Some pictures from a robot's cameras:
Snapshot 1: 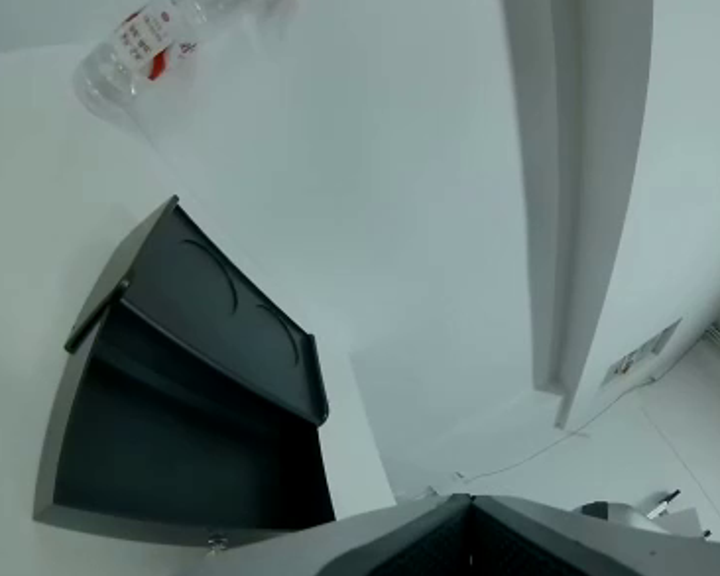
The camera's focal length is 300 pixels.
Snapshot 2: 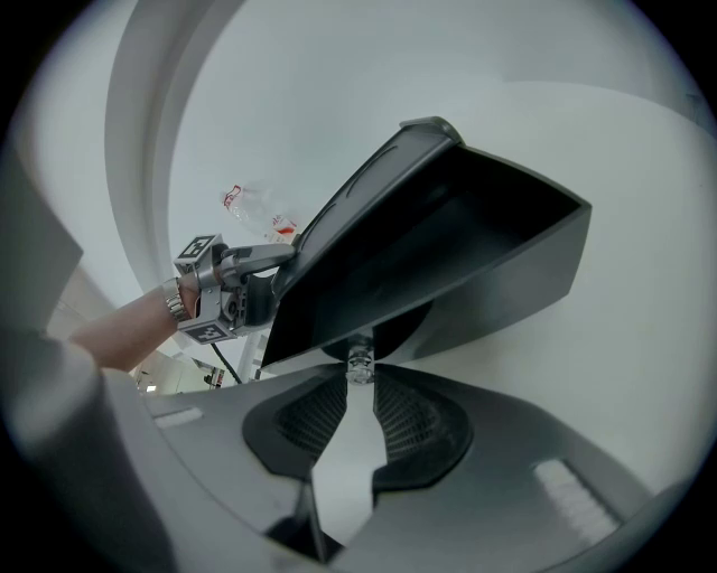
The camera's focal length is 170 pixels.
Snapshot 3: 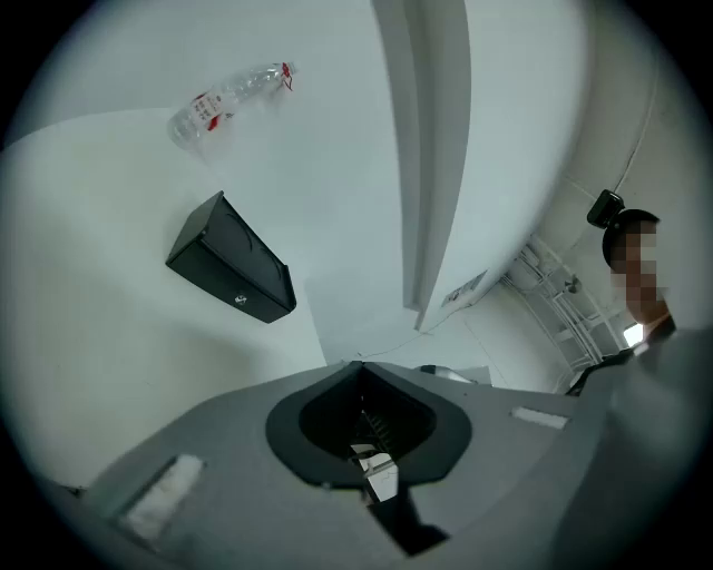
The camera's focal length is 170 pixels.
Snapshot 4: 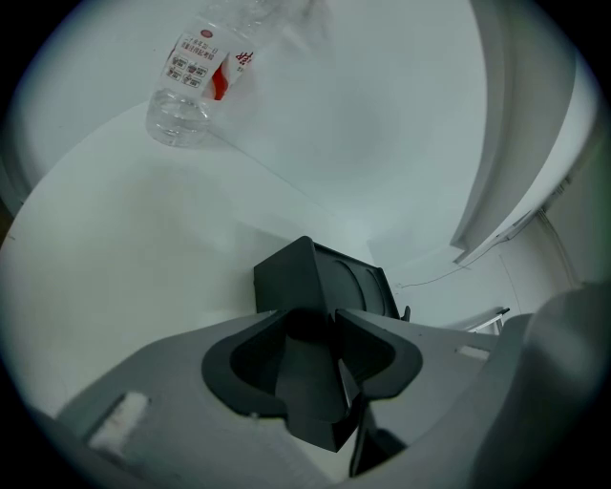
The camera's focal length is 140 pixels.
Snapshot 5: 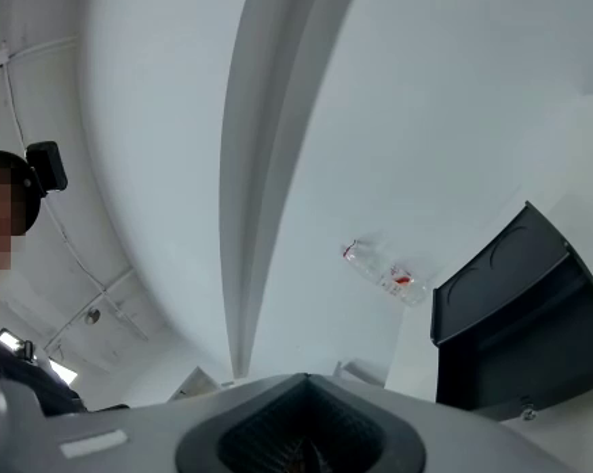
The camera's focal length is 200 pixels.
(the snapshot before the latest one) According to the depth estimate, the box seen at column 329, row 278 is 125 mm from the camera.
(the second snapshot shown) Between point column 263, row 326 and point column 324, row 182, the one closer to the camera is point column 263, row 326.
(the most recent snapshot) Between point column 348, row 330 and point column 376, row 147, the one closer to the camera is point column 376, row 147.
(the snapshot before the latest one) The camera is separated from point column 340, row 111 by 190 mm.
